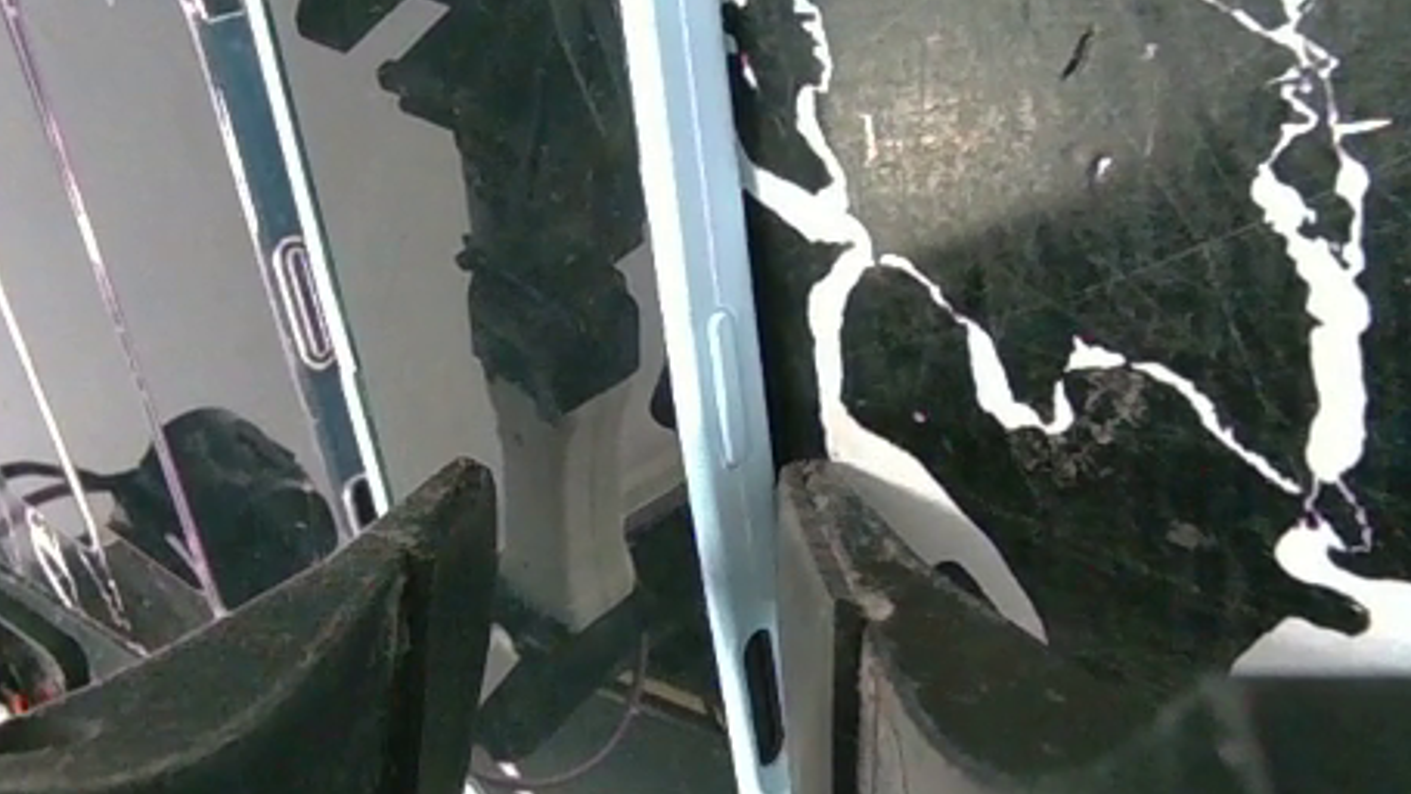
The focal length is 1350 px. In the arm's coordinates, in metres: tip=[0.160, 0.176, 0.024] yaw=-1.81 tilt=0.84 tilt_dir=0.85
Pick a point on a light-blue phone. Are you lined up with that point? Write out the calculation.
Light-blue phone: pixel (531, 352)
Where the gripper would land if lowered vertically: (670, 464)
Error right in the picture ≈ -0.025 m
Error up in the picture ≈ 0.004 m
Picture right, in the arm's axes = (cos(yaw), sin(yaw)) = (cos(-1.81), sin(-1.81)) = (-0.237, -0.972)
Picture up, in the arm's axes = (-sin(yaw), cos(yaw)) = (0.972, -0.237)
Move = error right * picture right + error up * picture up = -0.025 * (-0.237, -0.972) + 0.004 * (0.972, -0.237) = (0.010, 0.023) m
Target = tip + move = (0.160, 0.176) + (0.010, 0.023) = (0.170, 0.199) m
Distance to move = sqrt(0.010^2 + 0.023^2) = 0.025 m
Lined up (within 0.02 m)? 0.025 >= 0.02, so no
